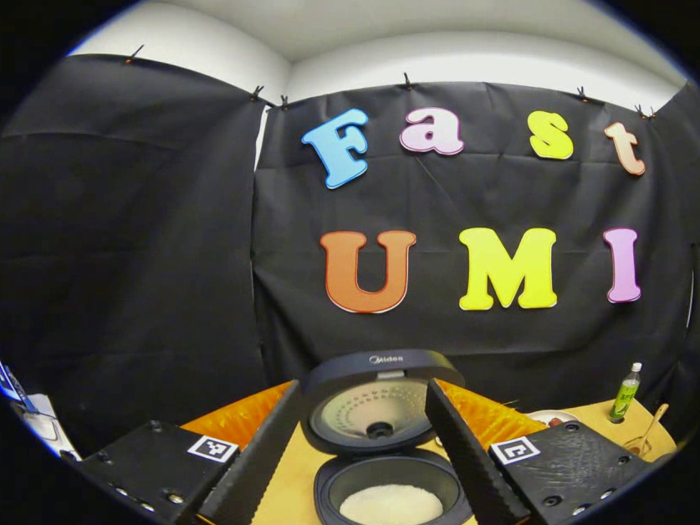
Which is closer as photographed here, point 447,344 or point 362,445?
point 362,445

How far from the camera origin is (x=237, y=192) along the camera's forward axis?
2.782 ft

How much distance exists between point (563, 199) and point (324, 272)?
82.8 centimetres

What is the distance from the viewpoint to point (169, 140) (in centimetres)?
60.6

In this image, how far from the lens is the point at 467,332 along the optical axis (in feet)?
2.326

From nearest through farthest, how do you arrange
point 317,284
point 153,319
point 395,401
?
1. point 395,401
2. point 153,319
3. point 317,284

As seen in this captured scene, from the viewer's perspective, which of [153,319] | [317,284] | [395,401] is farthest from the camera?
[317,284]

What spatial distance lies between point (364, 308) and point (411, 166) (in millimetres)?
532

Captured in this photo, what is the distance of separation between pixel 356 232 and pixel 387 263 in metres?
0.147

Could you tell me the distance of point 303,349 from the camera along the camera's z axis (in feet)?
2.800

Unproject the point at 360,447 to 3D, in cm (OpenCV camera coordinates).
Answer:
(0.8, 29.6, 29.1)

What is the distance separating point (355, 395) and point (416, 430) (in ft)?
0.421

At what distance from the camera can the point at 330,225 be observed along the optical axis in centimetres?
85.2

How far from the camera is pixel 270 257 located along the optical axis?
2.909ft

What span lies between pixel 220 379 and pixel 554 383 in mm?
1114

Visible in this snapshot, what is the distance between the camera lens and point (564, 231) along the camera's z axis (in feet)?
2.051

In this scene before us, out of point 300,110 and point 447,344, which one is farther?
point 300,110

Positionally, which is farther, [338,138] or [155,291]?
[338,138]

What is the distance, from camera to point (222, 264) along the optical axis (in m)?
0.798

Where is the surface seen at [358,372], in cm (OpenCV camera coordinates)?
(0.6, 12.1, 23.9)

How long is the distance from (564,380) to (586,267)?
0.438 meters

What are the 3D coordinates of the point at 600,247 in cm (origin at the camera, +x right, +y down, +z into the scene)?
(79.7, -6.6, 56.9)

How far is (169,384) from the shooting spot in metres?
0.590
